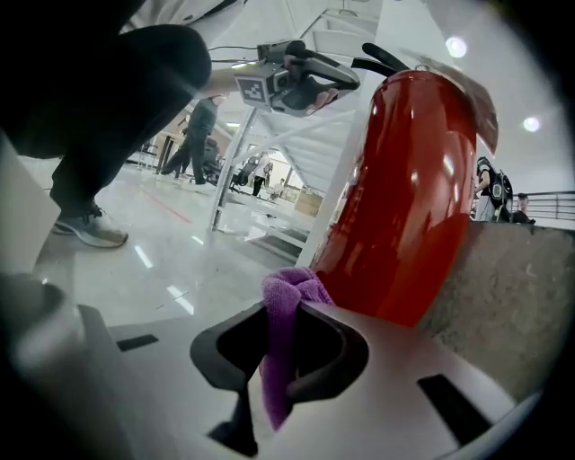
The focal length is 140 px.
(1) quick check: point (220, 246) or point (319, 120) closer to cam?
Solution: point (319, 120)
(2) When you look at this picture and think about how far things are from the camera, which would you say is nearer, point (223, 255) or the purple fuzzy cloth at (285, 311)?
Solution: the purple fuzzy cloth at (285, 311)
(3) depth of point (325, 122)
Solution: 16 in
(4) If I drew a straight line from point (319, 120) to the purple fuzzy cloth at (285, 311), how long would it be?
Solution: 22 in
(5) How much distance separates the camera from point (269, 141)?
Solution: 19 in
